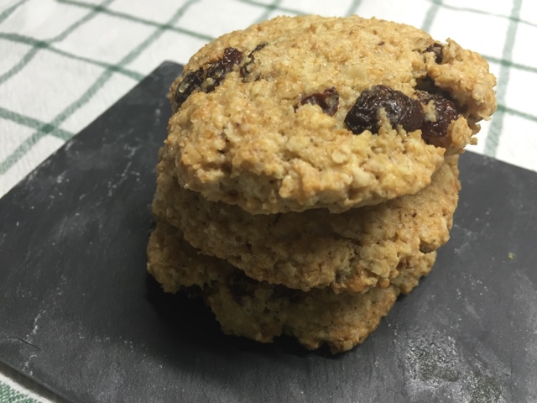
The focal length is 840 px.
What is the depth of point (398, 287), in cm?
22.1
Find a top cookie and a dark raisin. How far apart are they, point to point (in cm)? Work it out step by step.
Top cookie: pixel (324, 114), depth ≈ 18.5 cm
Dark raisin: pixel (390, 106), depth ≈ 18.5 cm
Offset across the image ≈ 1.5 cm
Depth offset = 18.5 - 18.5 = 0.0 cm
Total distance = √(offset across the image² + depth offset²) = √(1.5² + 0.0²) = 1.5 cm
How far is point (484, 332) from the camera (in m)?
0.22
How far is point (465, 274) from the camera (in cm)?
22.9
